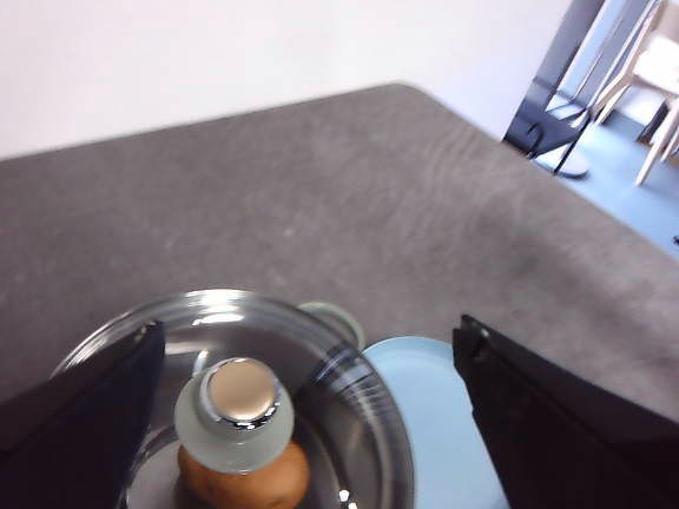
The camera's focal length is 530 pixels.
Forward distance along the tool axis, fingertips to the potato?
~147mm
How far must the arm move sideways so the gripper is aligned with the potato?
22mm to the left
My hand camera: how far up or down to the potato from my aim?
202mm down
